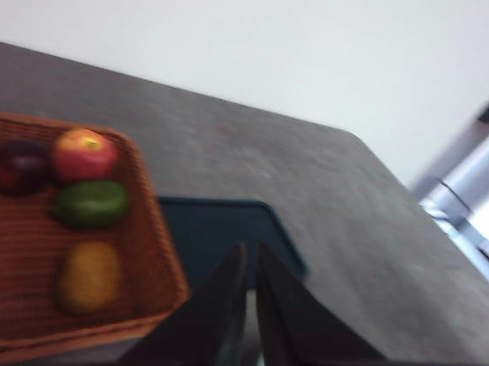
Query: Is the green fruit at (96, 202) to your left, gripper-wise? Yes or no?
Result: Yes
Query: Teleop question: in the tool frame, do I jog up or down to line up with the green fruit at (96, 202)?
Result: down
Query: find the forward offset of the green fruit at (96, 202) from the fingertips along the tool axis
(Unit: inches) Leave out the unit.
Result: 11.2
